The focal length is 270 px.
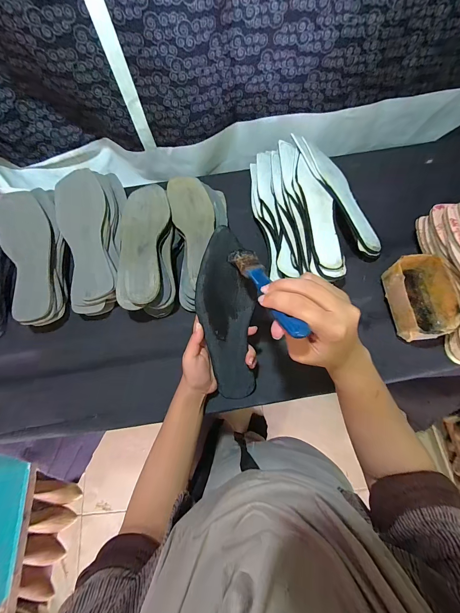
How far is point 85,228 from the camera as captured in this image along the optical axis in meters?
0.491

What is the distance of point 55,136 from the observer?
647mm

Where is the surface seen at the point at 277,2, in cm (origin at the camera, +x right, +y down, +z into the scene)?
(8.6, -54.7, 49.1)

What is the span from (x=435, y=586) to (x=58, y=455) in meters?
0.868

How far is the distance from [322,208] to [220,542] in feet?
1.572

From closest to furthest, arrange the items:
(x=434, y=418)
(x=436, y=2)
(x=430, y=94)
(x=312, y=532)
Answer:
(x=312, y=532)
(x=436, y=2)
(x=430, y=94)
(x=434, y=418)

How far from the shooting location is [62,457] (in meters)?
0.782

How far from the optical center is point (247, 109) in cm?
65.8

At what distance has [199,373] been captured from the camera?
0.379 metres

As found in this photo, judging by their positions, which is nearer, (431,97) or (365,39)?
(365,39)

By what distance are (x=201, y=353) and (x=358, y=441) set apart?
0.223 meters

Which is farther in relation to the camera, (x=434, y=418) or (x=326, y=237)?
(x=434, y=418)

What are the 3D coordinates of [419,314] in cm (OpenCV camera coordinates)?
(31.8, 1.3, 45.8)

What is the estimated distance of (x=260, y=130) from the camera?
0.720m

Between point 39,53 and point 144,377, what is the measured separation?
23.24 inches

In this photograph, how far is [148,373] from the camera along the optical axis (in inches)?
19.38

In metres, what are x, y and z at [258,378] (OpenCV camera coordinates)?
(0.047, 0.119, 0.449)

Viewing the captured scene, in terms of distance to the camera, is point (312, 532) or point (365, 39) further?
point (365, 39)

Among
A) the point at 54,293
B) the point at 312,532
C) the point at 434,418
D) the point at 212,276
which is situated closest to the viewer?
the point at 312,532

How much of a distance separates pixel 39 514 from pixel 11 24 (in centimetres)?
131.0

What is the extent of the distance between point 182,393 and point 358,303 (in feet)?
1.078

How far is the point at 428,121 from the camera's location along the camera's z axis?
0.744 metres

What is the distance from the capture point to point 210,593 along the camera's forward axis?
203 millimetres
